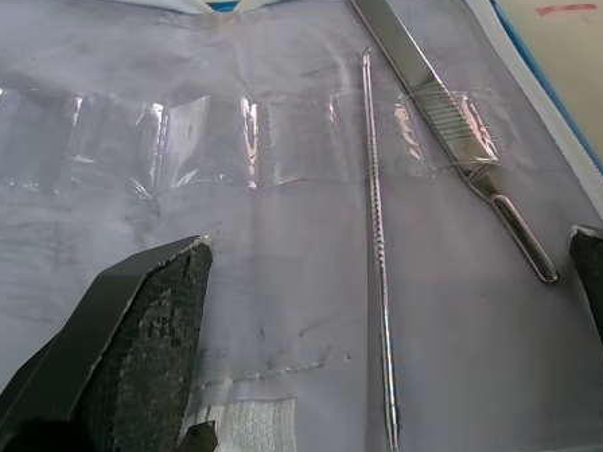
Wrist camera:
Is it the case that the thin straight probe at (380, 265) lies farther from the camera than point (300, 51)? Yes or no? No.
Is it the case that point (112, 233) lies farther from the camera than point (539, 346)? Yes or no? Yes.
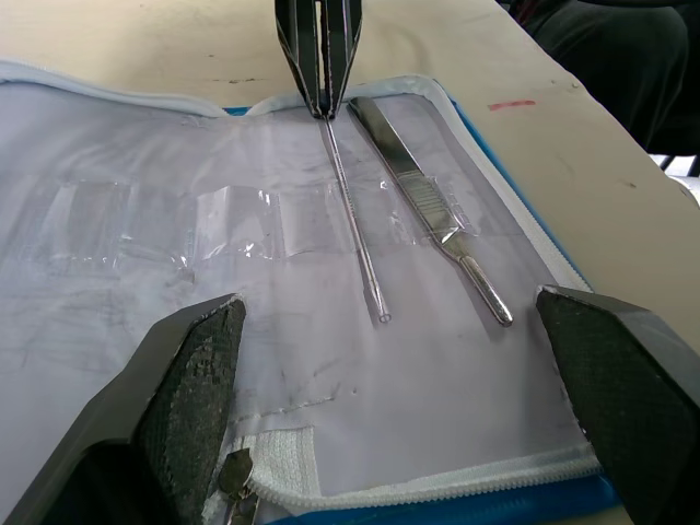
Is it the case that point (70, 386) lies farther from the camera than point (18, 182)? Yes or no? No.
Is it the case that point (59, 368) lies farther from the camera than the thin probe at (354, 219)? Yes or no? No.
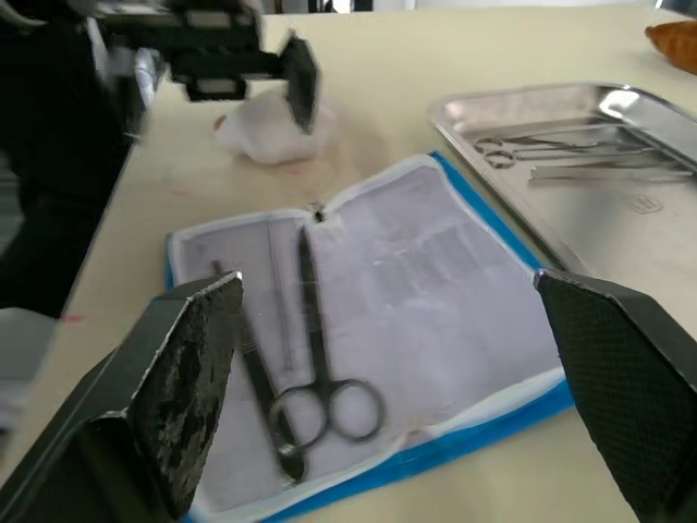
Is it the case that the white crumpled wad at (266, 137) lies farther from the camera than the tray at (566, 142)? Yes or no? No.
Is it the case that point (302, 166) lies farther from the camera than point (344, 345)? Yes or no? Yes.
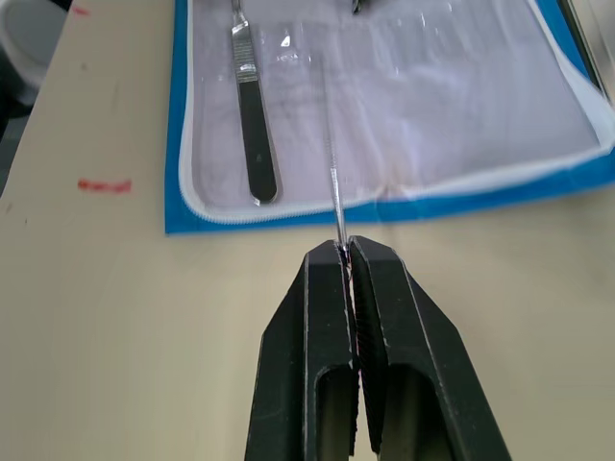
Is it the case that point (383, 309) lies farther from the camera than point (277, 143)? Yes or no? No.
